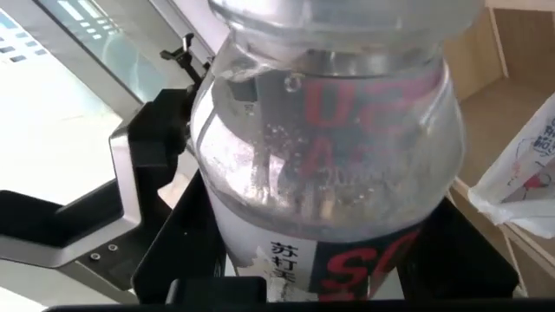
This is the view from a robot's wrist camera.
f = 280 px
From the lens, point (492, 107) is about 0.820 m away.
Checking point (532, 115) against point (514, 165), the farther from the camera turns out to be point (532, 115).
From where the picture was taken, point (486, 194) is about 0.555 m away.
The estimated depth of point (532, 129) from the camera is 0.543 m.
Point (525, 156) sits 0.540 m from the camera.
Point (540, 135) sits 0.538 m from the camera.
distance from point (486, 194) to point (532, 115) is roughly 0.341 m
